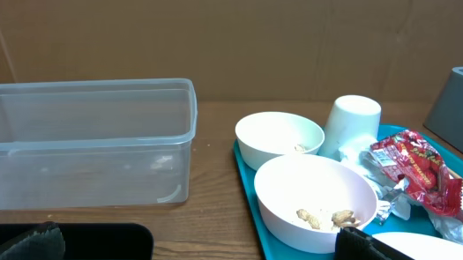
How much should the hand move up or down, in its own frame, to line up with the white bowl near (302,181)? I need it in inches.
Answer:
5.0 inches down
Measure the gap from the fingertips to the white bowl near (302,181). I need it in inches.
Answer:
~10.9 inches
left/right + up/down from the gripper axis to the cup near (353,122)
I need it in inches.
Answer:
7.9 inches right and 3.0 inches down
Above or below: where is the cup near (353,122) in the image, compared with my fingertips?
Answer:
above
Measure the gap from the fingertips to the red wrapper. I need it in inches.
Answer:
~14.2 inches
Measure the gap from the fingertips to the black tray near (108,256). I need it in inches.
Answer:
~8.6 inches
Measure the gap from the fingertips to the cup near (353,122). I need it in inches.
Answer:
~13.8 inches
